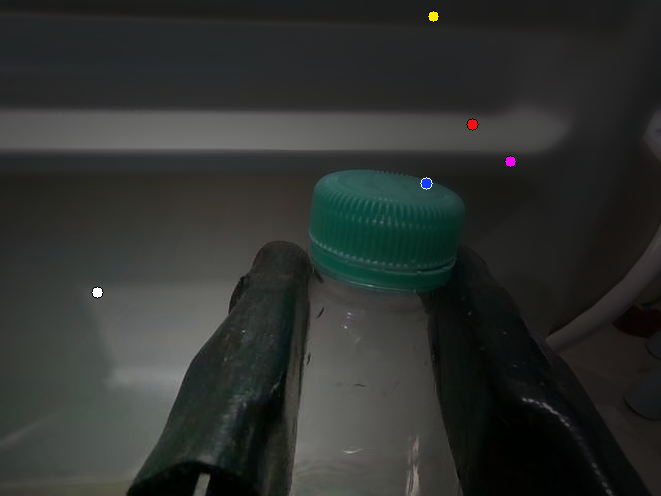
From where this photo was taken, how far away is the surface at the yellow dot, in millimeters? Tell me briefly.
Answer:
Its depth is about 117 millimeters.
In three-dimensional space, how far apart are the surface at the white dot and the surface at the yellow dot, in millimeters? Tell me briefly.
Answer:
roughly 213 millimeters
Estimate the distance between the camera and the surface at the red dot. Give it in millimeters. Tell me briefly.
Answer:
130 millimeters, roughly.
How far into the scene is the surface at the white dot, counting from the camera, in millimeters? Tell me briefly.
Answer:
That's 228 millimeters.
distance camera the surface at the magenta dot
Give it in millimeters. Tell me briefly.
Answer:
Somewhere near 130 millimeters.
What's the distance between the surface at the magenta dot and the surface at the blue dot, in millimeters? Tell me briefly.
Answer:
The distance is about 47 millimeters.
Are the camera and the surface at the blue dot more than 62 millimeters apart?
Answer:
Yes
